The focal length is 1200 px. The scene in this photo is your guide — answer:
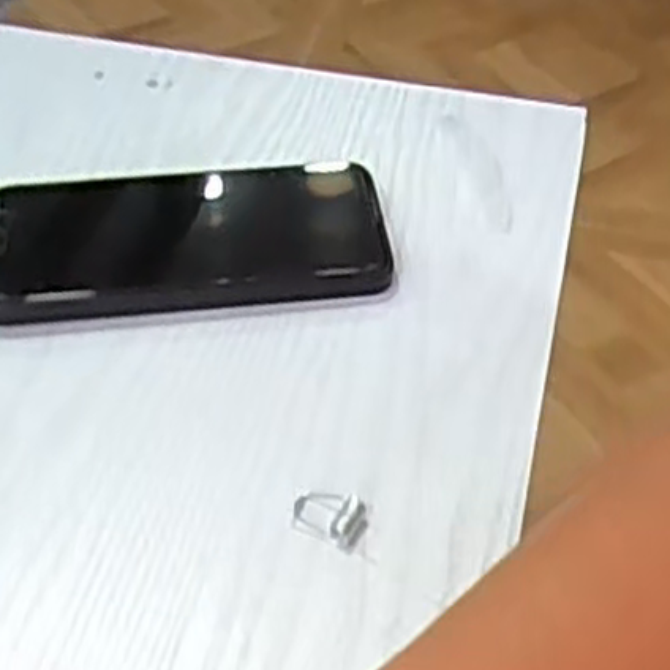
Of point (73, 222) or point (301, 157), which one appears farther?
point (301, 157)

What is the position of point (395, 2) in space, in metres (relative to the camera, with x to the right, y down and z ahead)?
(0.109, -0.597, 2.130)

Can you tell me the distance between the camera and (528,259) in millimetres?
473

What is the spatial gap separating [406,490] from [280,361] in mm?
76

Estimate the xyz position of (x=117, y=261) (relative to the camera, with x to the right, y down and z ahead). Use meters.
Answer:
(-0.086, -0.029, 0.474)

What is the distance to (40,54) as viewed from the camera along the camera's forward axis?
1.948 feet

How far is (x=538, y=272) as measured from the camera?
0.466 metres

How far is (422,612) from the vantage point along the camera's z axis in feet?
1.222

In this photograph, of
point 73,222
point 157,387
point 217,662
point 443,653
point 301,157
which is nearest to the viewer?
point 443,653

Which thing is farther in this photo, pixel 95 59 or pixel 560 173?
pixel 95 59

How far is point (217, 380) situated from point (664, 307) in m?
1.083

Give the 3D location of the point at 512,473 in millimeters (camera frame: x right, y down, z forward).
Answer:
(60, 46, 404)

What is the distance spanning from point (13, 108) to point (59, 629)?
11.57 inches

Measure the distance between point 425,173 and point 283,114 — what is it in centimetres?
8.6

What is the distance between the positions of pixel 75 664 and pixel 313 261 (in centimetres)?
18.1

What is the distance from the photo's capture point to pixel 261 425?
42.5cm

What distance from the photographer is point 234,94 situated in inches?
22.79

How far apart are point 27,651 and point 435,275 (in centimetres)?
20.8

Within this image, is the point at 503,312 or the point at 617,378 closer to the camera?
the point at 503,312

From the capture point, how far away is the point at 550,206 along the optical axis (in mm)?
489

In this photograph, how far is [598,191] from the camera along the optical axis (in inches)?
58.87

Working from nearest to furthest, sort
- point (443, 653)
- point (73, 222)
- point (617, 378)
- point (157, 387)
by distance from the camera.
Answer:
point (443, 653) < point (157, 387) < point (73, 222) < point (617, 378)

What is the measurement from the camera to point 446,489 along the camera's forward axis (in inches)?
15.81
